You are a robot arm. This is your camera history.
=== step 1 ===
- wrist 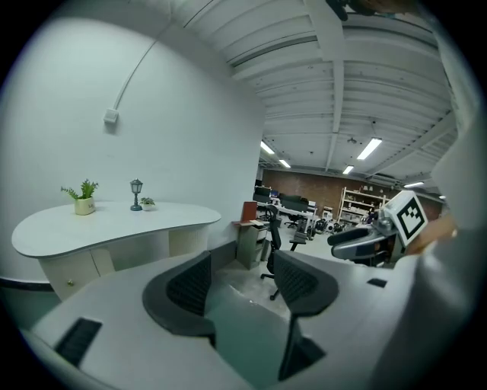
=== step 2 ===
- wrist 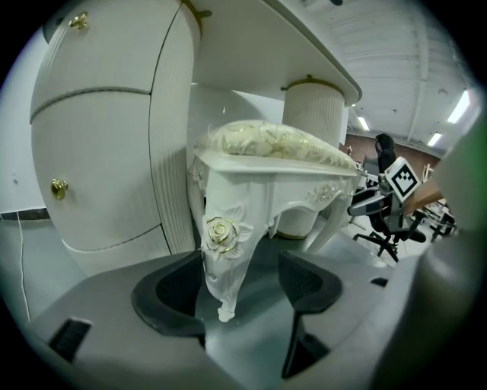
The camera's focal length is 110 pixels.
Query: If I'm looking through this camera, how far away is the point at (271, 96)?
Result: about 0.55 m
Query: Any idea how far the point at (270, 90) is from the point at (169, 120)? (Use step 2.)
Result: about 0.55 m
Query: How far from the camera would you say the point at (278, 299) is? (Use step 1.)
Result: about 1.16 m
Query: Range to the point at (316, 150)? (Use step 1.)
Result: about 3.53 m
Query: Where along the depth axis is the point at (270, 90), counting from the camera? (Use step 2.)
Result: about 0.46 m
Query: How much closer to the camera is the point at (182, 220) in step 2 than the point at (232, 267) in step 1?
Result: 1.42 m
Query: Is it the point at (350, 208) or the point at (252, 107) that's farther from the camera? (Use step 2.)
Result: the point at (252, 107)
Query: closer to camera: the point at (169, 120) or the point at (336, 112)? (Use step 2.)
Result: the point at (169, 120)
